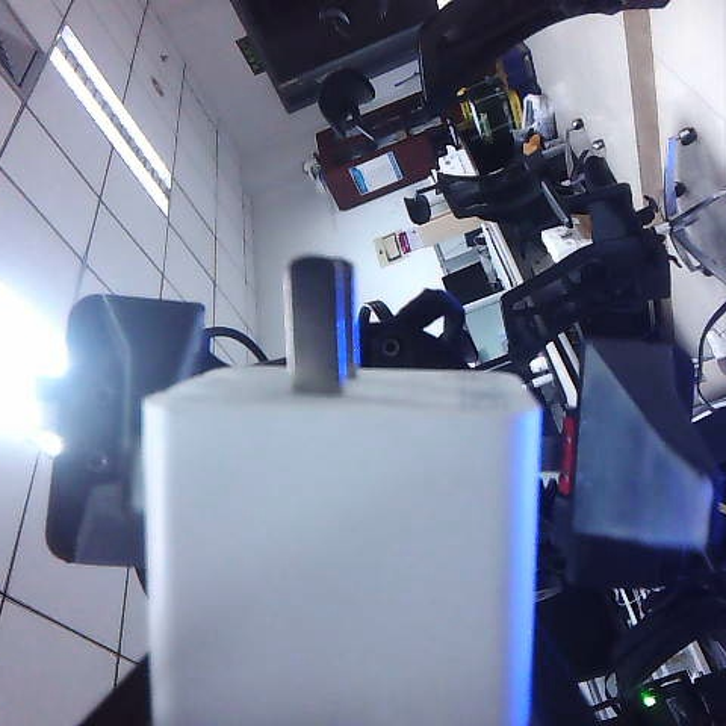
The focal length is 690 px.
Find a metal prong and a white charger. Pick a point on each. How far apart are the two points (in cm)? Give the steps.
Metal prong: pixel (321, 325), depth ≈ 8.6 cm
White charger: pixel (338, 545), depth ≈ 8.2 cm
Offset across the image ≈ 2.6 cm
Depth offset = 8.6 - 8.2 = 0.4 cm
Distance = sqrt(offset across the image^2 + depth offset^2) = sqrt(2.6^2 + 0.4^2) = 2.6 cm
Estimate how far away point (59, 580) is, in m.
2.552
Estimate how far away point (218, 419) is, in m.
0.081
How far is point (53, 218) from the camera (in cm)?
324.6
